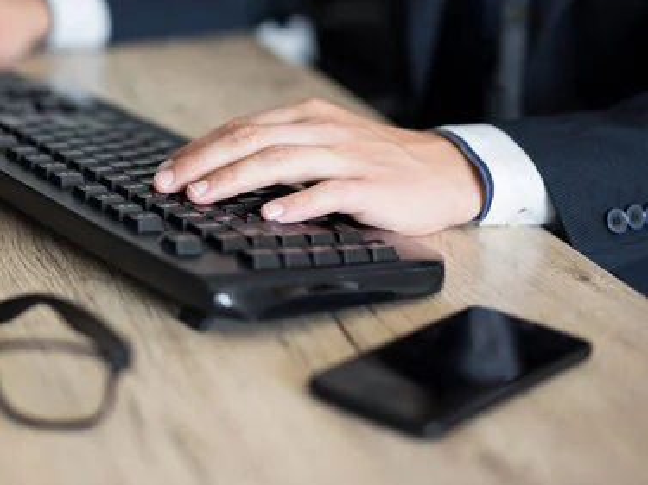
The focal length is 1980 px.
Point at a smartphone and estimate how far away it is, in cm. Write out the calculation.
Position in the image: (448, 370)
Opposite edges: (320, 397), (586, 342)
Size in the image = sqrt((586 - 320)**2 + (397 - 342)**2) = 272 px
Physical size ~ 13.8 cm
Depth = focal length * physical size / size in the image = 1980 * 13.8 / 272 = 100.5 cm
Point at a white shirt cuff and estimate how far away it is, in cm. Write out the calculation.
Position in the image: (508, 178)
Opposite edges: (474, 126), (540, 225)
Size in the image = sqrt((540 - 474)**2 + (225 - 126)**2) = 119 px
Physical size ~ 7.3 cm
Depth = focal length * physical size / size in the image = 1980 * 7.3 / 119 = 121.5 cm
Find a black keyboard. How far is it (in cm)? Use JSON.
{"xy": [127, 211], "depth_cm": 110.9}
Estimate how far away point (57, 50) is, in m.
1.67
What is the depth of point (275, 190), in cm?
116.8
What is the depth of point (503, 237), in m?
1.20
